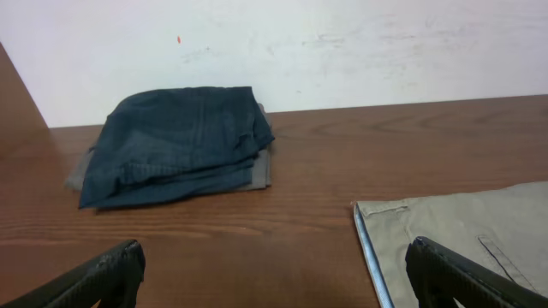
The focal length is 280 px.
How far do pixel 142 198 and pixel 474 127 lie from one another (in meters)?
0.56

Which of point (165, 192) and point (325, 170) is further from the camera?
point (325, 170)

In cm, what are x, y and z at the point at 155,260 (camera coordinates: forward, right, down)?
(30.1, -13.1, 11.5)

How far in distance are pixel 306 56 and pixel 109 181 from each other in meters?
0.40

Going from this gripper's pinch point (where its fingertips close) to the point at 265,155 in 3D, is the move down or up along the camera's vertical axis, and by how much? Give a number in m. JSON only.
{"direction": "up", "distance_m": 0.033}

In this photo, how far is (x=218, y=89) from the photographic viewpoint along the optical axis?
53.4 cm

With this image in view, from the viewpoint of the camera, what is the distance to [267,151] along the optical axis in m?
0.45

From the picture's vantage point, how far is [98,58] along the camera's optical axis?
1.785 ft

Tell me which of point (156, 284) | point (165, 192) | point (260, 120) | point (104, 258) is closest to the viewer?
point (104, 258)

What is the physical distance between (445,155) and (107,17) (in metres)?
0.63

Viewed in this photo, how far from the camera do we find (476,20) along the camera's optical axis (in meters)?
0.51

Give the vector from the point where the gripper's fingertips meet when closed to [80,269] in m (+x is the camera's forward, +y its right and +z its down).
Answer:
(-0.026, -0.049, -0.005)

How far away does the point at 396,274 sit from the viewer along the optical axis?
254 mm

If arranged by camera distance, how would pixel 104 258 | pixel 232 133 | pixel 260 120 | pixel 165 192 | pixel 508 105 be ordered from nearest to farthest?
pixel 104 258
pixel 165 192
pixel 232 133
pixel 260 120
pixel 508 105

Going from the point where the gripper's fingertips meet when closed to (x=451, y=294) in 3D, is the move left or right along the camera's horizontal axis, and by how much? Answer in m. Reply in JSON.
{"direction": "right", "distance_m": 0.047}

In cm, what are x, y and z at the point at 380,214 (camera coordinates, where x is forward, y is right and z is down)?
(31.1, 11.8, 6.7)

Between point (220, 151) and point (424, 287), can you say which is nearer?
point (424, 287)

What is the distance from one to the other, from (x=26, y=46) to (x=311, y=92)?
1.853ft

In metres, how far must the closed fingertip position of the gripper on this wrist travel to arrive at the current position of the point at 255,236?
0.23

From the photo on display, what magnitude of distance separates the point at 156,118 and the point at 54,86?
29.6cm

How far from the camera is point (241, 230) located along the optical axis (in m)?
0.33

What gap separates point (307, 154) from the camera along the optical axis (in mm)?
460

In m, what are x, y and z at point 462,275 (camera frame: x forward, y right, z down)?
(0.069, 0.047, 0.030)

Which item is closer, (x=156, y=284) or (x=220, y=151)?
(x=156, y=284)

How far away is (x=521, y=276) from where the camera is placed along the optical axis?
25.2 cm

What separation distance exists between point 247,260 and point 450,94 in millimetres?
546

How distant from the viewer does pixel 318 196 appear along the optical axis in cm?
37.1
